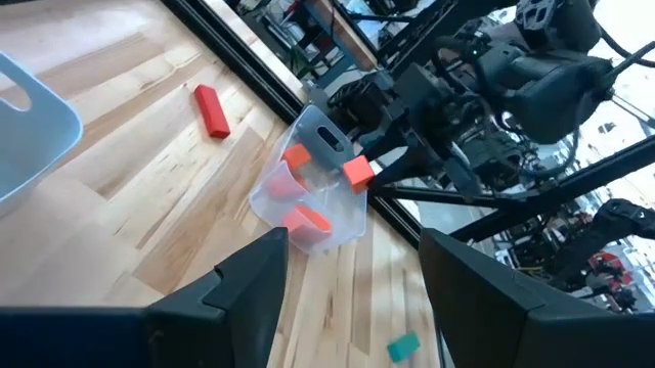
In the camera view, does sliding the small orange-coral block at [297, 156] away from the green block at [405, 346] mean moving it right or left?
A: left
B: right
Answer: A
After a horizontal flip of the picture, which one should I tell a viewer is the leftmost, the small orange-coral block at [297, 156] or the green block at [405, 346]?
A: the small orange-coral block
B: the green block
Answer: B
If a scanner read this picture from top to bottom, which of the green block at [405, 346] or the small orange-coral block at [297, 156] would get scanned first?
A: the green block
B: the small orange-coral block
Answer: B
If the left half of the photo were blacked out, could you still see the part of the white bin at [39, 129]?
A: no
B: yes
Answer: A
